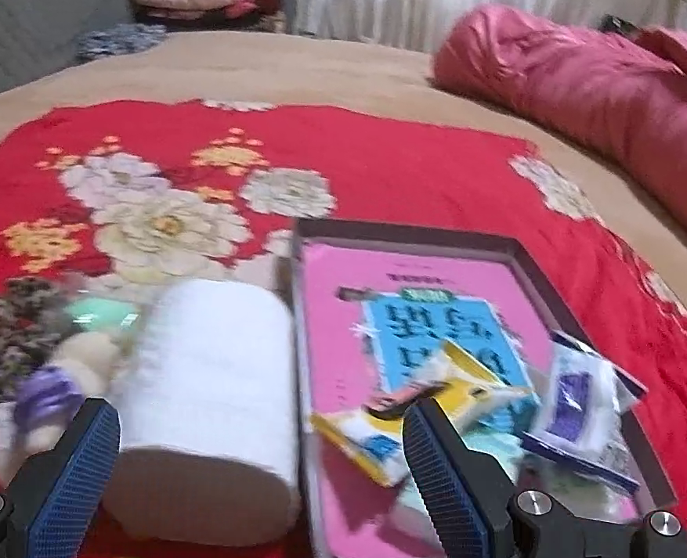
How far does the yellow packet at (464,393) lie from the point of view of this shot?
259 mm
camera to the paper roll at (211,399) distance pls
196 mm
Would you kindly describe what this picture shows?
A robot or hand-held gripper is positioned over a floral cloth holding a large roll, some small items and a shallow tray with a book and a few packets in it.
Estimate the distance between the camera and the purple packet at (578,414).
253 mm
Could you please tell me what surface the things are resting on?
A red floral cloth or blanket
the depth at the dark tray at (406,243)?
447 mm
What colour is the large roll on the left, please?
The roll is white.
